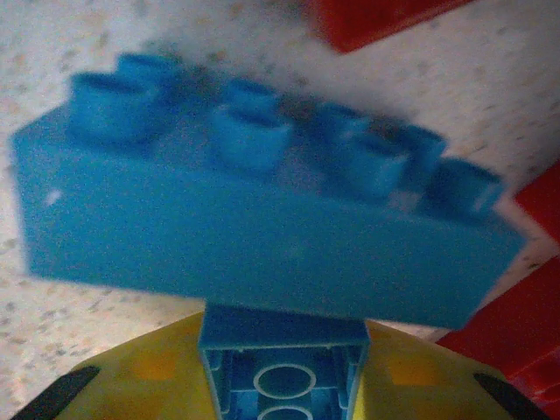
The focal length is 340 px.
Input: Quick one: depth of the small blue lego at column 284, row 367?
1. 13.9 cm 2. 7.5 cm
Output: 2
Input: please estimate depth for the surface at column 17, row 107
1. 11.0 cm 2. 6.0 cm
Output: 2
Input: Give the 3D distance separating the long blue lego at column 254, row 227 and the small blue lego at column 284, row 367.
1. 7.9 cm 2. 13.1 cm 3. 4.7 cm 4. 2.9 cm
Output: 3
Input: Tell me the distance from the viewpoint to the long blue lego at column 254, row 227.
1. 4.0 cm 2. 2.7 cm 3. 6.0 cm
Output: 1
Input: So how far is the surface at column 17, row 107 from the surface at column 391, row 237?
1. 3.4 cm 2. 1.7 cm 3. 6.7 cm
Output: 3
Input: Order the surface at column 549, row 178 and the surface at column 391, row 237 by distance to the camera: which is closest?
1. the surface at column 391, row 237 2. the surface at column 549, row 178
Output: 1
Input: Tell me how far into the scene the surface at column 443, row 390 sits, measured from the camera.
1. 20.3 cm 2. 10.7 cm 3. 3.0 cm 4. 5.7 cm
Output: 4
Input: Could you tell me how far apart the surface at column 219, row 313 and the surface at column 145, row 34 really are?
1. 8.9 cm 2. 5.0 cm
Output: 2
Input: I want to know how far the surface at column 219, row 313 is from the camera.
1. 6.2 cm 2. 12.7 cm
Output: 1
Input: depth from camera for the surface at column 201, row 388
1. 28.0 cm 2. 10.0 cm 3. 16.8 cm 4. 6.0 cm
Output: 4
